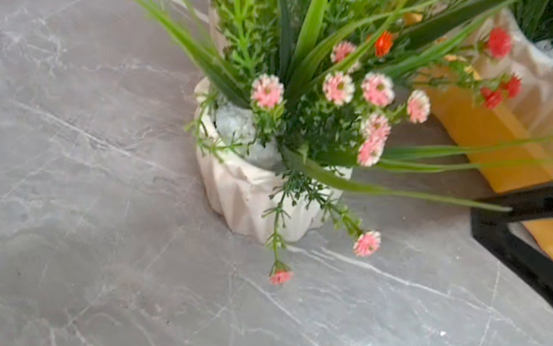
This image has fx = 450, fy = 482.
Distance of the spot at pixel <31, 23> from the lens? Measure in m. About 0.331 meters.
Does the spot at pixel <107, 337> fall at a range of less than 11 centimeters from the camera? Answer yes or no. no
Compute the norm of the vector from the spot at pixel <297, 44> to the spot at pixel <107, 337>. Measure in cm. About 18.6 centimeters.
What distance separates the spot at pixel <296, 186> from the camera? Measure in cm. Maybe 20.1 centimeters.
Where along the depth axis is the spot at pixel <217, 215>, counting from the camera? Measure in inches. Looks like 11.2 inches.
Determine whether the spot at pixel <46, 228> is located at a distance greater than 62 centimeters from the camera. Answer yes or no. no
